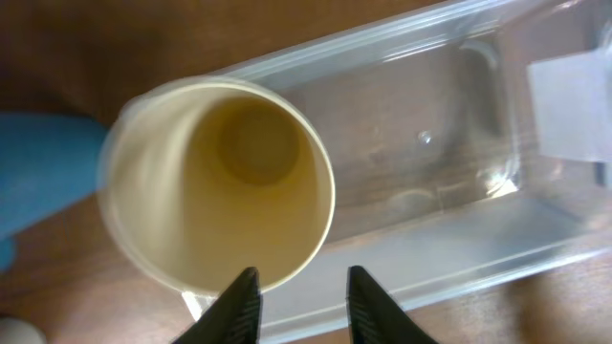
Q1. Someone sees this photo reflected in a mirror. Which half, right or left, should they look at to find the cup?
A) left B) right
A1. B)

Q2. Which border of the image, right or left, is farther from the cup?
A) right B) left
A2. A)

